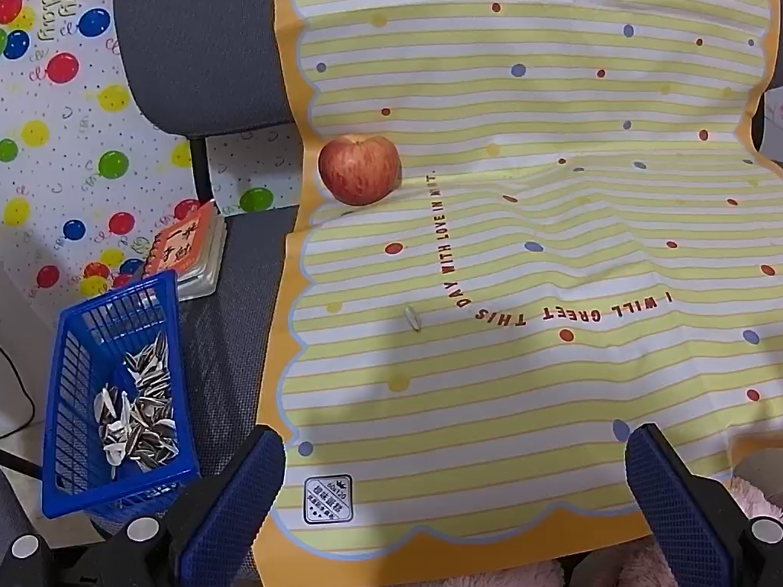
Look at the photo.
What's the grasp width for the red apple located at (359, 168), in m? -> That'd be about 0.081 m.
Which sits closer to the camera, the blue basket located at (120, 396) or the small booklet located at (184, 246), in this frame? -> The blue basket is nearer.
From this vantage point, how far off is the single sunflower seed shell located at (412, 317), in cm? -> Somewhere near 33.3 cm.
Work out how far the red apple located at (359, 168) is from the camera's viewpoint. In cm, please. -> 42.0 cm, roughly.
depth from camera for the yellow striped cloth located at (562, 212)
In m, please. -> It's about 0.419 m away.
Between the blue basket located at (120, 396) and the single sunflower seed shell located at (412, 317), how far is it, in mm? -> Looks like 229 mm.
